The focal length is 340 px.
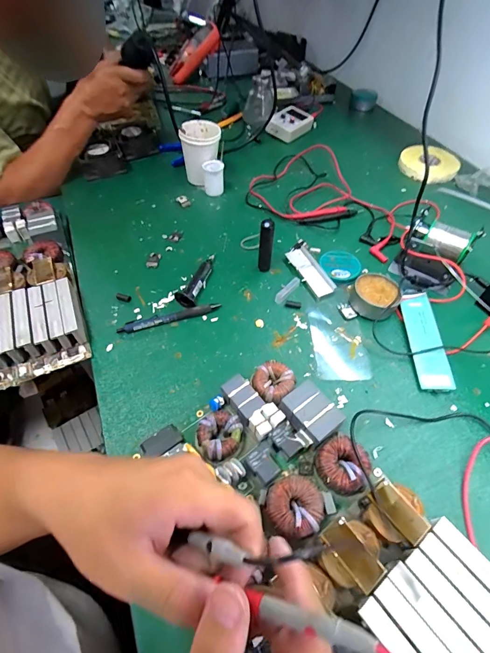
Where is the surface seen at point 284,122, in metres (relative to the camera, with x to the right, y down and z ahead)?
(0.088, -0.452, 0.761)

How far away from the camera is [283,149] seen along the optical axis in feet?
2.469

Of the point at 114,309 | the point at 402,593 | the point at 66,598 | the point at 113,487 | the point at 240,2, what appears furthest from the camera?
the point at 240,2

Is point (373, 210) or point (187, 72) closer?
point (373, 210)

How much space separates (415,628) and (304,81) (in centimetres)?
105.0

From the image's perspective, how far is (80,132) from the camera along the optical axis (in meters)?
0.612

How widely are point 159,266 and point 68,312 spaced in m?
0.153

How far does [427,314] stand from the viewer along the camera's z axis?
0.466 meters

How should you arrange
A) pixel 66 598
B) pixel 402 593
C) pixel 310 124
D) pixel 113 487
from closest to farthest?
pixel 113 487, pixel 402 593, pixel 66 598, pixel 310 124

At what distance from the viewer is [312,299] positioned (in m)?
0.491

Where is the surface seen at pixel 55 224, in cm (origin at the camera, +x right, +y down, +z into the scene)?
(-29.2, -15.7, 52.9)

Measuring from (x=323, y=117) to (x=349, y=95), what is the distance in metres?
0.101

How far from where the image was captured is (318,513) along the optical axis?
12.05 inches

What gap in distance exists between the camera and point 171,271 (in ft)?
1.720

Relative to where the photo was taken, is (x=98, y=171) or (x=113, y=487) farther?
(x=98, y=171)

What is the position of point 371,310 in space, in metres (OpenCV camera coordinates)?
(0.172, -0.021, 0.467)

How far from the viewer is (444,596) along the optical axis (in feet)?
0.890

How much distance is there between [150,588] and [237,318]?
33.3 centimetres

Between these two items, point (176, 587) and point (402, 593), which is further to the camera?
point (402, 593)

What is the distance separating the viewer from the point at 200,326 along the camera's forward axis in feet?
1.518

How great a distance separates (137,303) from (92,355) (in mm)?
94

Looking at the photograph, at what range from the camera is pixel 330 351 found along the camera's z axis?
44.4 cm

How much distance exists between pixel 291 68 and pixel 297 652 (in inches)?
46.35
